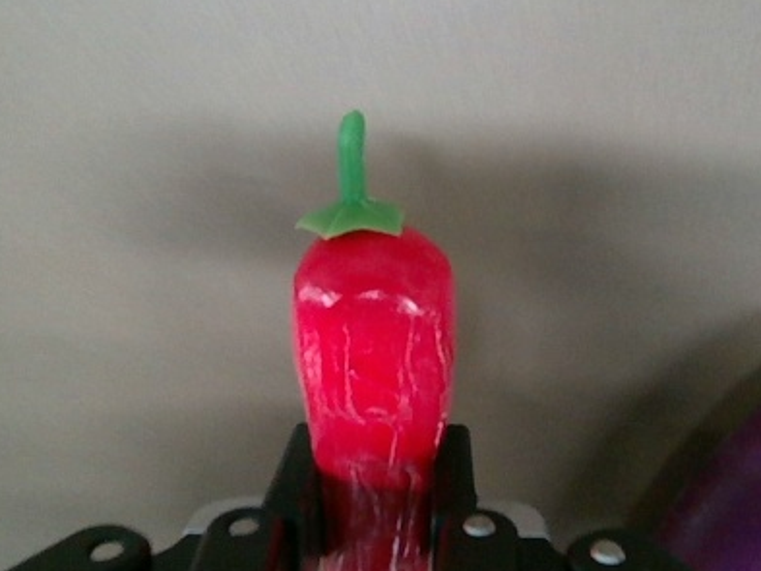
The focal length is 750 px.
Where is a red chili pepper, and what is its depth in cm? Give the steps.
Pixel: (374, 285)
Endpoints: (301, 377), (452, 377)
Size in pixels = 452 - 301 = 151 px
Actual size ≈ 2.8 cm
Distance = focal length · actual size / size in pixels = 750 · 2.8 / 151 = 13.9 cm
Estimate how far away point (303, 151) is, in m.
0.181
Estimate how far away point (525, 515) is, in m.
0.156
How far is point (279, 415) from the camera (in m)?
0.193
